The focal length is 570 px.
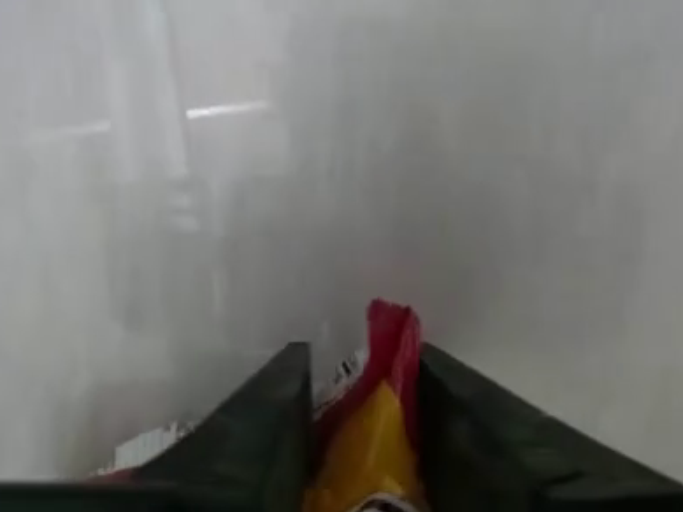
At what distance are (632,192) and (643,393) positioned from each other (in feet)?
0.141

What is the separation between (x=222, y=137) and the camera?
0.106m

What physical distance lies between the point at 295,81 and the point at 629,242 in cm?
7.1

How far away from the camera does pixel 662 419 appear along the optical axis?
0.400 ft

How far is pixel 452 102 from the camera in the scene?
0.105m

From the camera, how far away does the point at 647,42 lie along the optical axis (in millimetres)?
103

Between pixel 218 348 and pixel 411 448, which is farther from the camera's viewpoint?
pixel 218 348

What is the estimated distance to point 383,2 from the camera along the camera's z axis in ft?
0.330

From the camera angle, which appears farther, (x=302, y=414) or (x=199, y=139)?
(x=199, y=139)

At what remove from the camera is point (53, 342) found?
115 millimetres

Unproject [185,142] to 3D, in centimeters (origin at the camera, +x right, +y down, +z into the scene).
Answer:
(-2.9, -2.1, 10.6)

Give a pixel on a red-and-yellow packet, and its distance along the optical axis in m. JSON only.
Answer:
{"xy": [364, 481], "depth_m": 0.086}

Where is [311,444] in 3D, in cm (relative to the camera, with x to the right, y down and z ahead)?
(-0.5, 3.2, 9.5)

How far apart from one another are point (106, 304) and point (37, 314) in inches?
0.59

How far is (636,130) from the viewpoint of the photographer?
0.107 metres

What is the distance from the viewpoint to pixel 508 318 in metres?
0.116

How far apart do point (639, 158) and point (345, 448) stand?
0.075 metres
